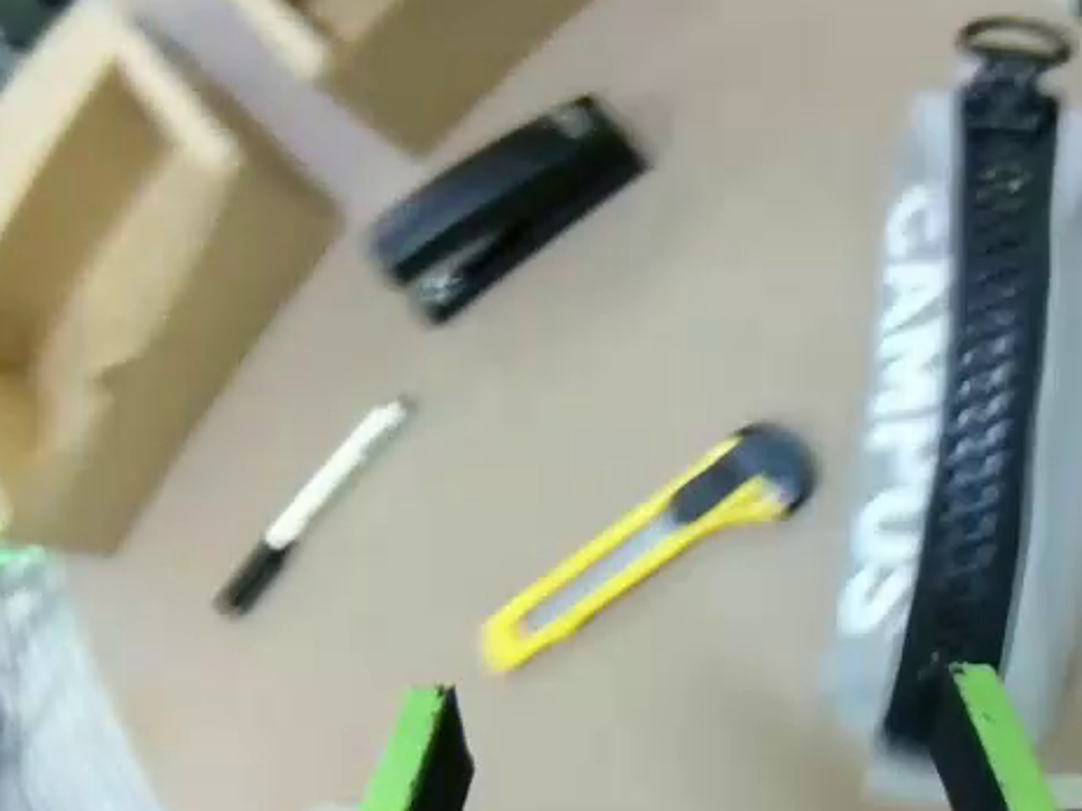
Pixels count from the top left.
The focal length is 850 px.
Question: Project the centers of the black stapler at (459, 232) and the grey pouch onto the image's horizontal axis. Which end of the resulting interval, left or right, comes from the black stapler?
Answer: Left

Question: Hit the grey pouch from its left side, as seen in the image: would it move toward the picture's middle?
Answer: No

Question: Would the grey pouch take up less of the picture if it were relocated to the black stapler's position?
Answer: Yes

